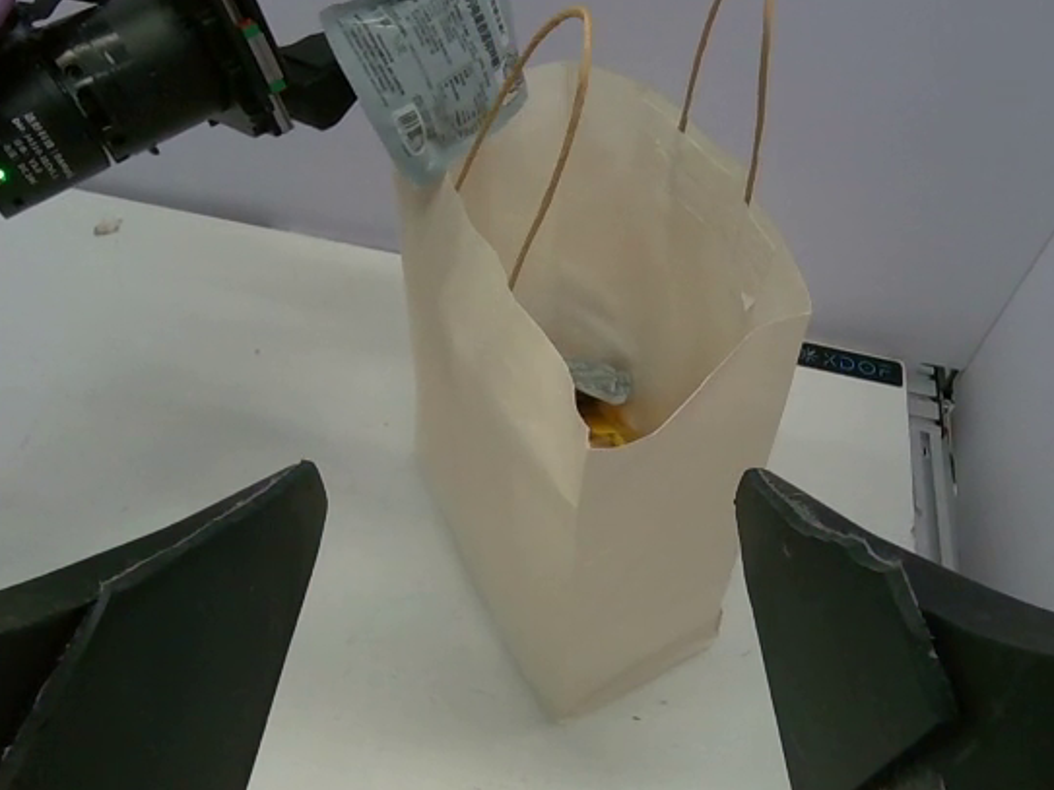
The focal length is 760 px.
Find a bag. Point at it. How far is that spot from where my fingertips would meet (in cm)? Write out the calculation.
Where the fingertips would meet: pixel (529, 486), depth ≈ 14.9 cm
Bag: pixel (645, 264), depth ≈ 49.7 cm
Ahead = object depth - fingertip depth = 49.7 - 14.9 = 34.8 cm
Right of the fingertips ≈ 6.1 cm
Down from the fingertips ≈ -10.6 cm
Total distance = √(ahead² + right² + down²) = √(34.8² + 6.1² + (-10.6)²) = 36.9 cm
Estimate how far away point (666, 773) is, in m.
0.482
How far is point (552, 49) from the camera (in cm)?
61.3
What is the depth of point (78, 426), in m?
0.635
